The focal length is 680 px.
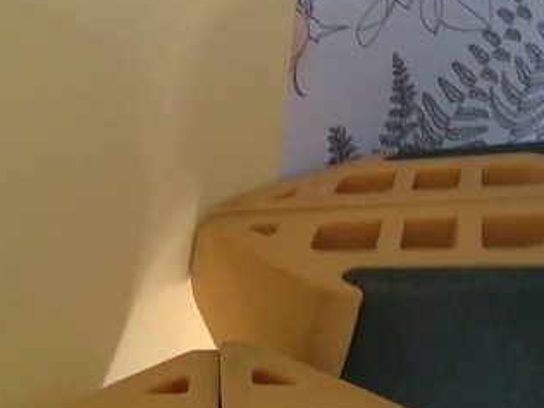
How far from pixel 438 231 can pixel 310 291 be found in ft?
0.079

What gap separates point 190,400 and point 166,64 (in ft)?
0.163

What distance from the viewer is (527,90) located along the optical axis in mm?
167

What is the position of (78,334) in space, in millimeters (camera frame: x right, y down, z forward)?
(-31, 21, 109)

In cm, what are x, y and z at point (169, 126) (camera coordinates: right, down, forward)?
(-1.6, -1.2, 10.6)

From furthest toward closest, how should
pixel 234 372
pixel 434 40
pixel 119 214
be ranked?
pixel 434 40 → pixel 119 214 → pixel 234 372

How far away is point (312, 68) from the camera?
122mm

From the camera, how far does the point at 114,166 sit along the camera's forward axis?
102mm

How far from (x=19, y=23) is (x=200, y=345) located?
0.230 ft

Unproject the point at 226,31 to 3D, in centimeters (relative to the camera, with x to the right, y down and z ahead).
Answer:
(-0.7, -2.8, 10.6)

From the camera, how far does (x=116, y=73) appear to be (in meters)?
0.096

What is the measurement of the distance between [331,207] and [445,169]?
2.3 centimetres

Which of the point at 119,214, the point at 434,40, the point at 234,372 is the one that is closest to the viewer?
the point at 234,372

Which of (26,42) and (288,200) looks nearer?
(26,42)

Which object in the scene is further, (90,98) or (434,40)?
(434,40)

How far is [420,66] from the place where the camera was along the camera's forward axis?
13.9 centimetres

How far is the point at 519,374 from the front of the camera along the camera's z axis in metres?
0.086

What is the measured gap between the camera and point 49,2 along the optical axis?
0.277 ft

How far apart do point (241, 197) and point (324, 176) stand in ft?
0.052

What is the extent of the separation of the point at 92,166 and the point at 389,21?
64mm

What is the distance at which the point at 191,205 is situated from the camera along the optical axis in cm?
11.6

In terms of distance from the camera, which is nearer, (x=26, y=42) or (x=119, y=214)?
(x=26, y=42)

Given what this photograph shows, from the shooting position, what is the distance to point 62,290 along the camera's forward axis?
0.341ft
